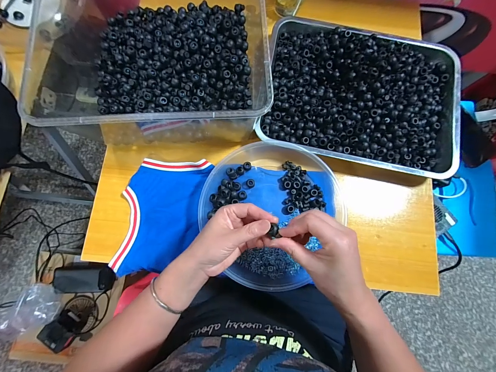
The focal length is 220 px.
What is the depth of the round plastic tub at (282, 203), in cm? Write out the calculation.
Opposite edges: (197, 216), (347, 216)
Physical size ≈ 25.0 cm
Size in the image = 347 − 197 = 150 px
Depth = focal length × physical size / size in the image = 220 × 25.0 / 150 = 36.7 cm
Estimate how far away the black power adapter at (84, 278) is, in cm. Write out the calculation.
Opposite edges: (52, 279), (116, 277)
Physical size ≈ 18.8 cm
Size in the image = √((116 − 52)² + (279 − 277)²) = 64 px
Depth = focal length × physical size / size in the image = 220 × 18.8 / 64 = 64.6 cm
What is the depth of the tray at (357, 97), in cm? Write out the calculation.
Opposite edges: (272, 80), (461, 115)
Physical size ≈ 34.8 cm
Size in the image = √((461 − 272)² + (115 − 80)²) = 192 px
Depth = focal length × physical size / size in the image = 220 × 34.8 / 192 = 39.9 cm
